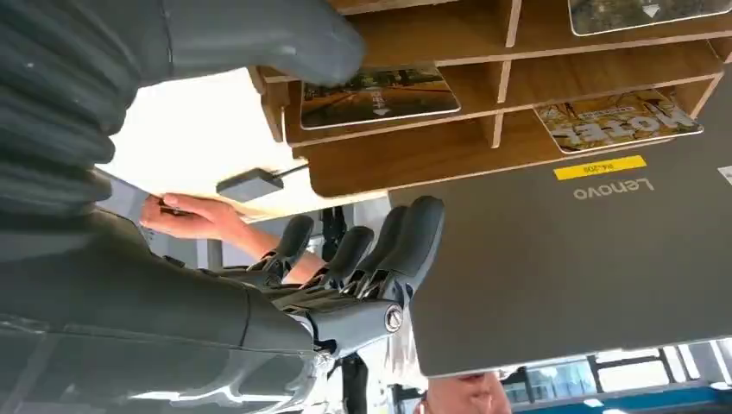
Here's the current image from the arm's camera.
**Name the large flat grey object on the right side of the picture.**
A Lenovo laptop

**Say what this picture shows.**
An upside-down view shows a dark robotic hand near a wooden rack holding picture cards, with a laptop and a person's arm nearby.

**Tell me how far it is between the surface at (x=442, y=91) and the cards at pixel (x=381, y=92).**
22 mm.

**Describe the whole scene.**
The view is upside down, with a dark grey robotic hand filling the left side and its fingers reaching toward the middle. A wooden rack with picture cards in its compartments is at the top, next to a grey Lenovo laptop with a yellow label. A person's arm and part of a head are visible behind them, with bright windows at the bottom right.

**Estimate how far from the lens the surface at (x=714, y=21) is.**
150 mm.

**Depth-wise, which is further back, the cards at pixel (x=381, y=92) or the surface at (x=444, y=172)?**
The surface at (x=444, y=172).

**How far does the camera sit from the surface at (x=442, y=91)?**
135 mm.

